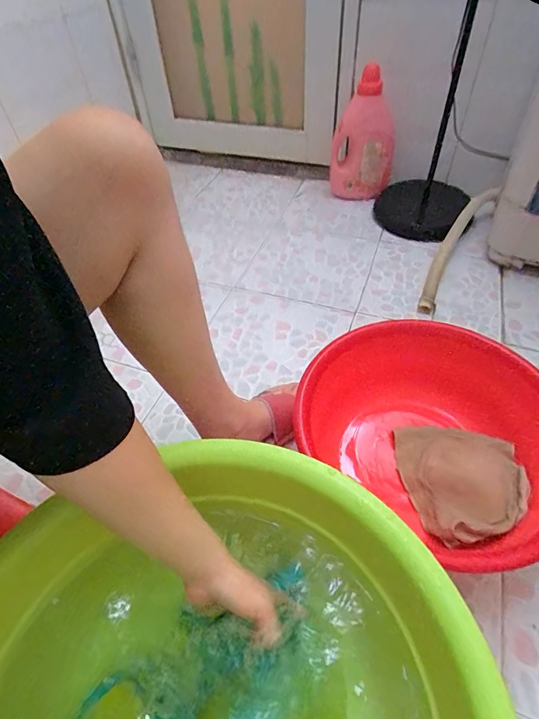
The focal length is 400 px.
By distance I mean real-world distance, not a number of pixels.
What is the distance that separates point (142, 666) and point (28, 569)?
168 millimetres

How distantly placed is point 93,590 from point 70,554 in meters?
0.05

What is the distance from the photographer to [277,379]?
0.80m

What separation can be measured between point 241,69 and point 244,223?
0.38m

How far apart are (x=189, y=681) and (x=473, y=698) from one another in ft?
0.82

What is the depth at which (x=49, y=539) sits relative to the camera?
0.47 metres

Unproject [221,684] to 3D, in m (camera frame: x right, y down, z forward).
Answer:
(-0.044, 0.299, 0.373)

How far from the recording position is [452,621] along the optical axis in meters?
0.36

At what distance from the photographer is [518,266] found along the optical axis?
3.054ft

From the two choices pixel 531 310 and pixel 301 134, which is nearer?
pixel 531 310

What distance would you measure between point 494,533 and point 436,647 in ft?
0.70

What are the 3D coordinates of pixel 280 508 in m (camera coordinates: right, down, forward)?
(0.014, 0.177, 0.484)

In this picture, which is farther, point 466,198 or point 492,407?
point 466,198

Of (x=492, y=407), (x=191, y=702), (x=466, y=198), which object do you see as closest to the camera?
(x=191, y=702)

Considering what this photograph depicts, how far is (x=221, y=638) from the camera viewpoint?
394 mm

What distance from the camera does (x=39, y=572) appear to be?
454 mm

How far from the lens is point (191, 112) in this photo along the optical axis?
119.7cm

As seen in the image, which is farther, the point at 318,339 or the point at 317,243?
the point at 317,243

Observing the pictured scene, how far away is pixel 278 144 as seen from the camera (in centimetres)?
122.9

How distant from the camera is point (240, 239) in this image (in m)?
1.08

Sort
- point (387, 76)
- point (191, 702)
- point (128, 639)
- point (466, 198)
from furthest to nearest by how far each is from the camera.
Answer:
point (466, 198) > point (387, 76) > point (128, 639) > point (191, 702)

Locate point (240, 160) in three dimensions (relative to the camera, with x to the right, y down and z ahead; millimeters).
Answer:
(-93, -639, 1298)

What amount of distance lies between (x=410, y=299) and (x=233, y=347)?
0.44 m
